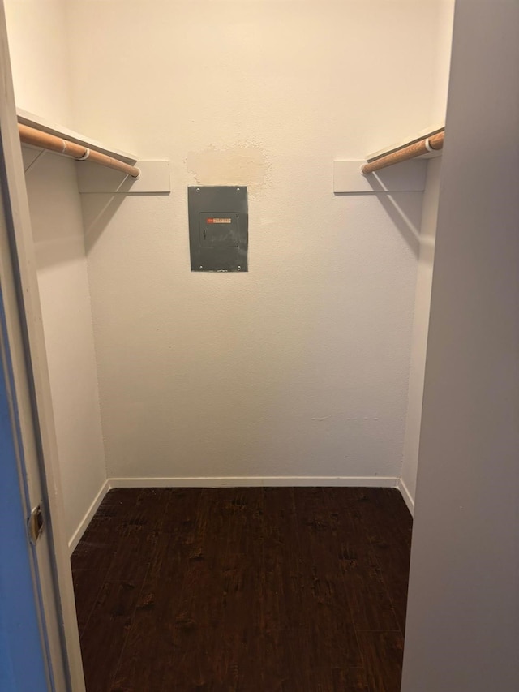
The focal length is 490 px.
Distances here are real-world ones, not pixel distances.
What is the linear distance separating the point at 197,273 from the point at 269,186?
1.86ft

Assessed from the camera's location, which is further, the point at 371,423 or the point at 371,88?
the point at 371,423

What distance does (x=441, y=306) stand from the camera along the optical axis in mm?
789

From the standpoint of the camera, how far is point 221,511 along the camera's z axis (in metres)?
2.58

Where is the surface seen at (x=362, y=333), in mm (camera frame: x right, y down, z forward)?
(553, -70, 2617)

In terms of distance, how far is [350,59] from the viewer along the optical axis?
2.28 meters

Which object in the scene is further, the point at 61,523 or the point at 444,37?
the point at 444,37

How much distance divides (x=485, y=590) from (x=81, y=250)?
2.30 meters

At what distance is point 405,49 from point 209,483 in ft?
8.05

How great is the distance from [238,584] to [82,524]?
0.85 meters

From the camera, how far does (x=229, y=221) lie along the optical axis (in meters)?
2.45

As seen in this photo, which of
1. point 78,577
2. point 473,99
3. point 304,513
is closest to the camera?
point 473,99

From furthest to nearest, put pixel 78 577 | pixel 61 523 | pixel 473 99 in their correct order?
pixel 78 577 → pixel 61 523 → pixel 473 99

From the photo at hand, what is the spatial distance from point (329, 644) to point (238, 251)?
177 cm

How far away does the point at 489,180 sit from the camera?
2.04 ft

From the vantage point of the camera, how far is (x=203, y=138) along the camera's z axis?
2.36 meters

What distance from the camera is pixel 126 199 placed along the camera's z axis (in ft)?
7.93

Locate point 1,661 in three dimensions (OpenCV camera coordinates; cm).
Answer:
(-42, 51, 79)

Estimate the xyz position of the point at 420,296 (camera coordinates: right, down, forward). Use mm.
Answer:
(825, -253, 2486)

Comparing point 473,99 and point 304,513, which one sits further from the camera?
point 304,513

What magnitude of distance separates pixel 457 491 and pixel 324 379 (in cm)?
195

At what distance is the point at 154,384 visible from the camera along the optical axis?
2.67 m

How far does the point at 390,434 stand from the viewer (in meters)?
2.75
